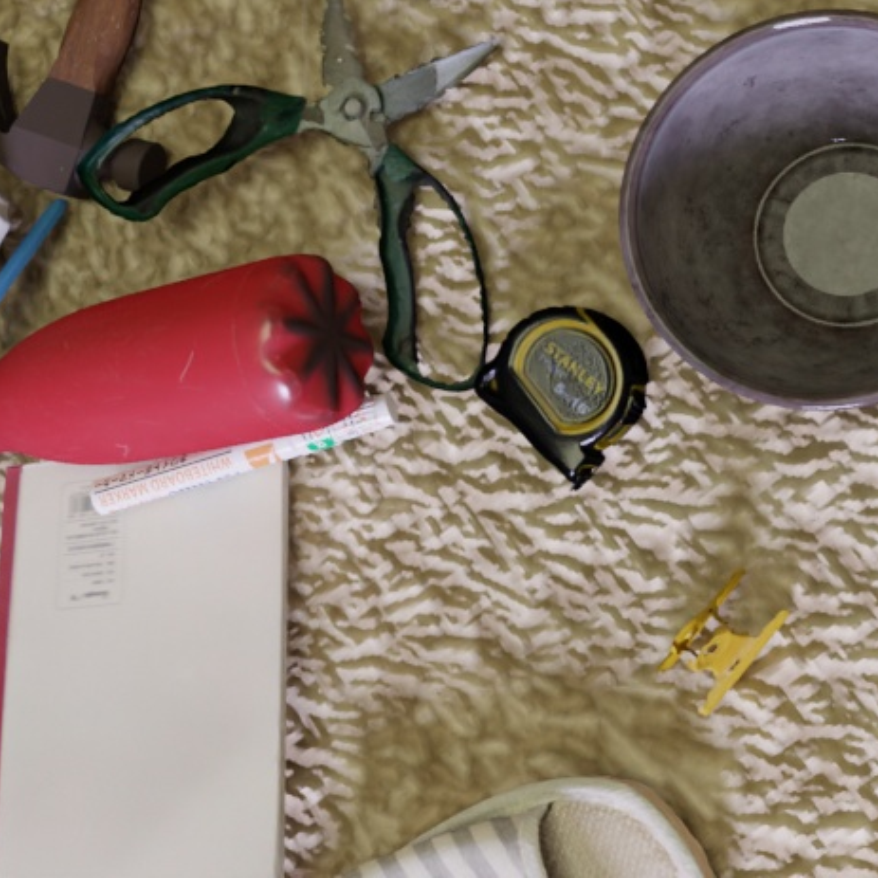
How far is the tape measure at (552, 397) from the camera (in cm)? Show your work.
Edge pixels: (515, 326), (626, 432)
Real size ≈ 6.2 cm
Size in pixels = √((626 − 515)² + (432 − 326)²) = 153 px
Focal length ≈ 1740 px
Depth = focal length × real size ÷ size in pixels = 1740 × 6.2 ÷ 153 = 70.5 cm
